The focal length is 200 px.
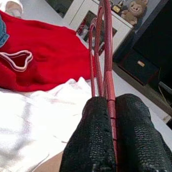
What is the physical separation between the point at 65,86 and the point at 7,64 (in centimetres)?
15.0

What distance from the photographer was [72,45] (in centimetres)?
61.2

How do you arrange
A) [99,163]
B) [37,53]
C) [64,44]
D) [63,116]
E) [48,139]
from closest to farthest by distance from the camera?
[99,163], [48,139], [63,116], [37,53], [64,44]

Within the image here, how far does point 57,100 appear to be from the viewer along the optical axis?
1.162 feet

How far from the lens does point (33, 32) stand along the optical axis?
1.749ft

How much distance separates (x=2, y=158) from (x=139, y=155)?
0.573 feet

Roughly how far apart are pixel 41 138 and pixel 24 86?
0.093m

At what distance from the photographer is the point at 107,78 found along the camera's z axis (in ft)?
0.336

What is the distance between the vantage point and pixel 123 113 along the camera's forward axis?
0.259ft

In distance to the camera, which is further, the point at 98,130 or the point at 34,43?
the point at 34,43

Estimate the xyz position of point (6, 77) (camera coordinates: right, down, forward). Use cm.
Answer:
(-10.1, -1.0, 26.1)

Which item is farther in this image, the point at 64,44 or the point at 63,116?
the point at 64,44

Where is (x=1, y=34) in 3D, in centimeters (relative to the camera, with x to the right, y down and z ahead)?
(-15.0, -9.2, 36.3)

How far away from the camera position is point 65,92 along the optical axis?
15.63 inches

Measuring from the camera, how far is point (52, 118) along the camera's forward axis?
0.294 metres

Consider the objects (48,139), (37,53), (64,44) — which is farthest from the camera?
(64,44)

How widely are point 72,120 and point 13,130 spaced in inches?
4.35

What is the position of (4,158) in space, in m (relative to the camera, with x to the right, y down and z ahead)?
(-0.079, 0.070, 0.197)

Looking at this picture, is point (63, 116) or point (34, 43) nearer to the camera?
point (63, 116)

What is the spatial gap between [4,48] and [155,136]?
363 millimetres

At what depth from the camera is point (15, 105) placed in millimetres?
255

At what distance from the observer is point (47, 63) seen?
46.1 centimetres

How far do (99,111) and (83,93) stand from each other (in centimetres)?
35.4
